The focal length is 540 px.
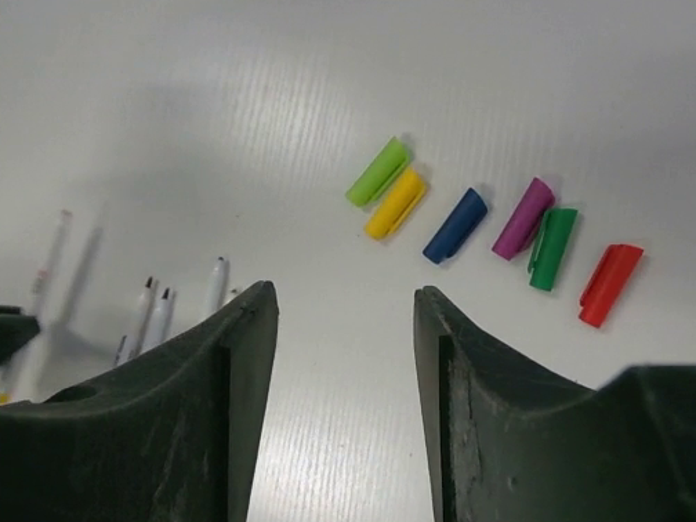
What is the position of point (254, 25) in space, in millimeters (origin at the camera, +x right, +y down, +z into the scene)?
(-57, -145, 328)

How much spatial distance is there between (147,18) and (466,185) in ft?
0.801

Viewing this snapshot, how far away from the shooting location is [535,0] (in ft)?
0.887

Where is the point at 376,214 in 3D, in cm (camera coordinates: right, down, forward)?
(1.5, -2.5, 28.8)

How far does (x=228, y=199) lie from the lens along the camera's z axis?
1.074ft

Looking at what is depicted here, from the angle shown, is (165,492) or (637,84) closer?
(165,492)

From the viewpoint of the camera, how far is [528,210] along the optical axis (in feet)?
0.853

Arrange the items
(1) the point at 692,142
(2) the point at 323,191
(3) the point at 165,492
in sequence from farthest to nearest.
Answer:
1. (2) the point at 323,191
2. (1) the point at 692,142
3. (3) the point at 165,492

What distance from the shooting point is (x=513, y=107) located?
0.893ft

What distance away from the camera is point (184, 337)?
4.14 inches

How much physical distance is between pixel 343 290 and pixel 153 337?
12.6cm

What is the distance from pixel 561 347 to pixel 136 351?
0.248 m

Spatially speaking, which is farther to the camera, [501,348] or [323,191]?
[323,191]

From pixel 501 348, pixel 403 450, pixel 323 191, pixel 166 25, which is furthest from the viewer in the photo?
pixel 166 25

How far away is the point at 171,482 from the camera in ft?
0.254

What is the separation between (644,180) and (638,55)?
0.202 ft

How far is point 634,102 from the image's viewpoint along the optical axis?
0.252m

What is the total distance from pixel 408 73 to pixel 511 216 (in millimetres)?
97

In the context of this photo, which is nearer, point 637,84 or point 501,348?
point 501,348

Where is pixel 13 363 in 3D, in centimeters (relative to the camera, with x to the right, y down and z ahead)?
(-22.8, 7.0, 37.9)

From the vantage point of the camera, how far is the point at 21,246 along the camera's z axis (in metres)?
0.383

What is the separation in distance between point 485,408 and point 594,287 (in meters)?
0.209

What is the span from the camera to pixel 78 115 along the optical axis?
0.373 m
